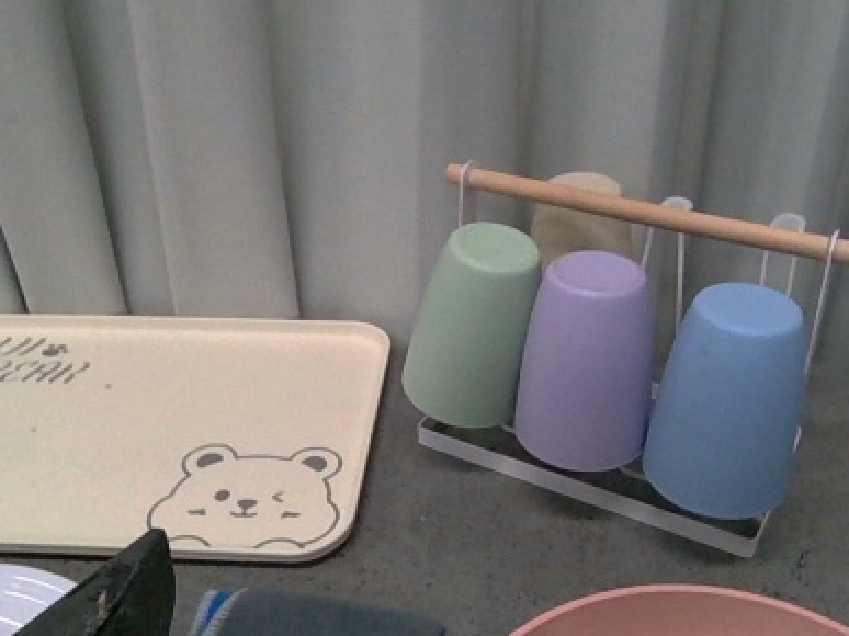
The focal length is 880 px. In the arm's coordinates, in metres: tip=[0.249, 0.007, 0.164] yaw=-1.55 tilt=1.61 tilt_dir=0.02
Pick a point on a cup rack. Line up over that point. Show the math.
Cup rack: pixel (650, 211)
Where the gripper would land: below the picture
Gap right in the picture ≈ 0.112 m
Gap up in the picture ≈ 0.418 m
Picture right, in the arm's axes = (cos(yaw), sin(yaw)) = (cos(-1.55), sin(-1.55)) = (0.021, -1.000)
Picture up, in the arm's axes = (-sin(yaw), cos(yaw)) = (1.000, 0.021)
Move = gap right · picture right + gap up · picture up = 0.112 · (0.021, -1.000) + 0.418 · (1.000, 0.021) = (0.420, -0.103) m
Goal = tip + move = (0.249, 0.007) + (0.420, -0.103) = (0.669, -0.096) m
Distance to move = √(0.420² + (-0.103)²) = 0.432 m
Lined up to begin with (within 0.02 m)? 0.432 ≥ 0.02, so no
